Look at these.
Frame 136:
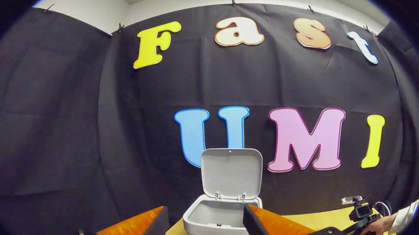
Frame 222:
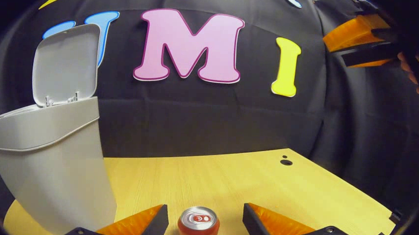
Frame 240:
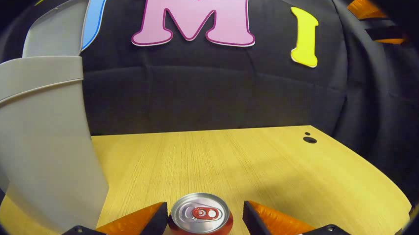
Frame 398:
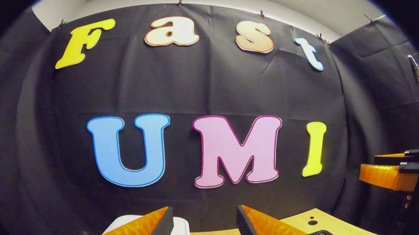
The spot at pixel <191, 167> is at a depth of 56.9 cm.
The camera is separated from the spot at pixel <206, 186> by 56.8 cm.
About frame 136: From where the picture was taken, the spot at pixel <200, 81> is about 71.5 cm away.
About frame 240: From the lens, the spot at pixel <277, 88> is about 52.1 cm away.
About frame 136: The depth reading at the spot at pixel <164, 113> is 75.6 cm.
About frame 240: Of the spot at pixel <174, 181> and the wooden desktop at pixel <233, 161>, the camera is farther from the wooden desktop at pixel <233, 161>.
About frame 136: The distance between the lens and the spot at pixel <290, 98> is 61.8 cm.
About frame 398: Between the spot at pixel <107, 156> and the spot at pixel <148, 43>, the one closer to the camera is the spot at pixel <107, 156>.
